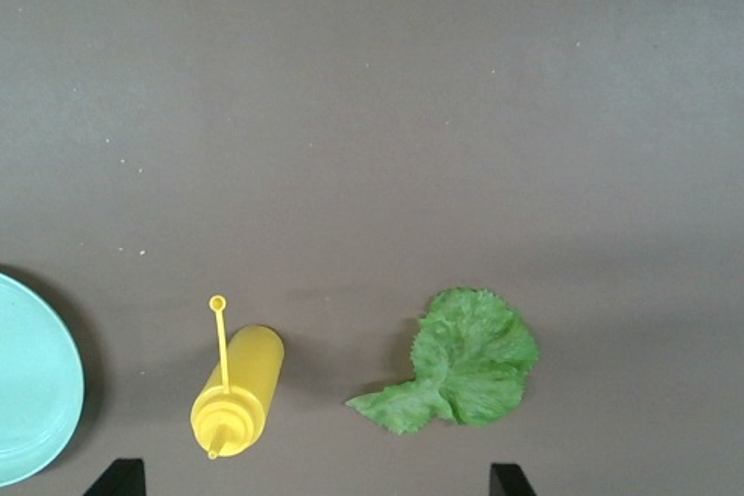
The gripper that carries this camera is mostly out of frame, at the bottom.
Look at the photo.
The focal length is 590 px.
fingertips to the yellow squeeze bottle: 21.6 cm.
fingertips to the green lettuce leaf: 36.2 cm.
